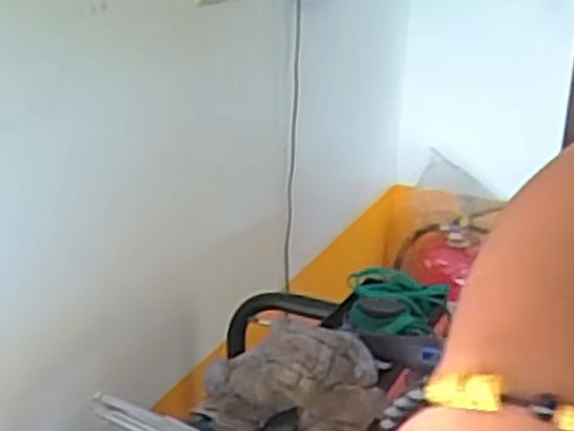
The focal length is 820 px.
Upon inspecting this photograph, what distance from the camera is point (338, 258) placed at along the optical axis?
1589 mm

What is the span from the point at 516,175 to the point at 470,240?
601mm

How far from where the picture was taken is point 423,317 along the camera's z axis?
0.82 m

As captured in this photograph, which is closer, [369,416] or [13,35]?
[369,416]

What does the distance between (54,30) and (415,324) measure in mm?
460

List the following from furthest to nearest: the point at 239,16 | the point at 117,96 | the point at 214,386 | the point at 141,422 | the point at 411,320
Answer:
the point at 117,96 > the point at 239,16 > the point at 411,320 > the point at 214,386 > the point at 141,422

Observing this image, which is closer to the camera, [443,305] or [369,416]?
[369,416]

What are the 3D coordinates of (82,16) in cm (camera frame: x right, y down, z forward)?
(-19.6, -19.1, 77.2)

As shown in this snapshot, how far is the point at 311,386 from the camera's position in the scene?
67.5 cm

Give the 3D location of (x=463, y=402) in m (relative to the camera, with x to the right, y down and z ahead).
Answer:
(0.046, 0.049, 0.221)

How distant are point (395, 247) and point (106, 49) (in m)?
0.90

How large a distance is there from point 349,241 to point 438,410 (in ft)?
4.44

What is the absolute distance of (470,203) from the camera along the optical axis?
1582 mm

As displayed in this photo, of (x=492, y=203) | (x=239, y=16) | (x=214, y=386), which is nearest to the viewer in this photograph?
(x=214, y=386)

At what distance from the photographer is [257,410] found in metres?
0.65

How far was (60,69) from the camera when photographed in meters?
0.90

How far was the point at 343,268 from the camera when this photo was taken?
63.36 inches

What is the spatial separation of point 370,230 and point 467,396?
4.481 feet

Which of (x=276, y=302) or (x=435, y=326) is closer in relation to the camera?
(x=435, y=326)

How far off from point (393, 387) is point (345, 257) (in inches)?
34.05

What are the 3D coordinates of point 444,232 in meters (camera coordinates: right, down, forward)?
(0.302, 0.032, 1.598)

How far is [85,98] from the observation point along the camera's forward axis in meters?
0.99

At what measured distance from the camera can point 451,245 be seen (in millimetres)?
1509
